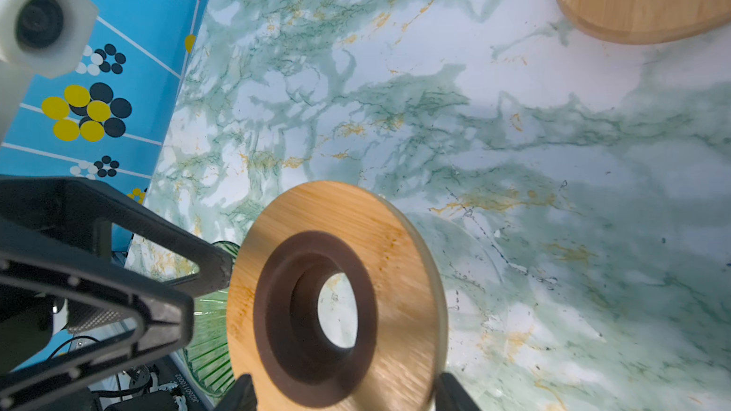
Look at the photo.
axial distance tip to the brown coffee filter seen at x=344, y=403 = 6 millimetres.
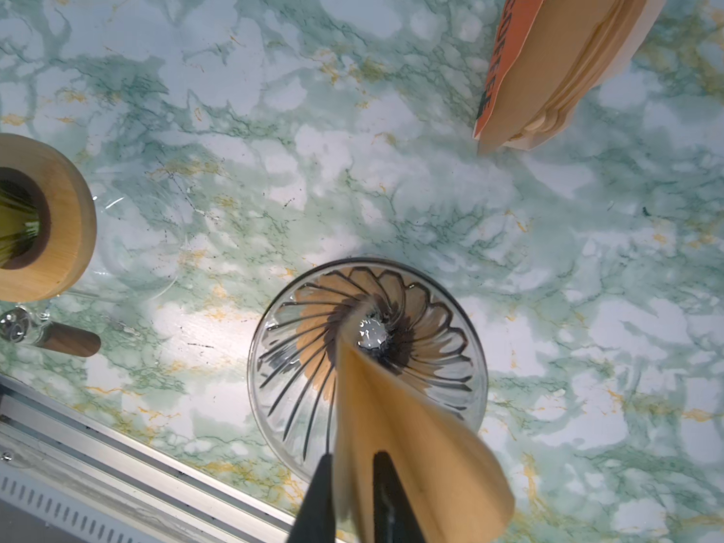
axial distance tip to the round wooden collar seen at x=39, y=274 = 130 millimetres.
